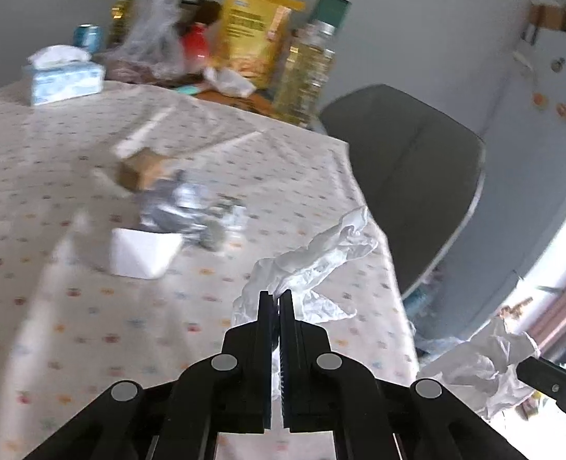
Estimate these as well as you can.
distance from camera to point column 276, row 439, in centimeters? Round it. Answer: Approx. 16 centimeters.
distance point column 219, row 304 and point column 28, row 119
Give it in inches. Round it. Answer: Approx. 16 inches.
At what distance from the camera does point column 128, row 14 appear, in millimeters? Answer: Approx. 599 millimeters.
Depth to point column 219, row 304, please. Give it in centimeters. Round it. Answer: Approx. 23 centimeters.
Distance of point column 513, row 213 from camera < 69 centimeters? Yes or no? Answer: No.
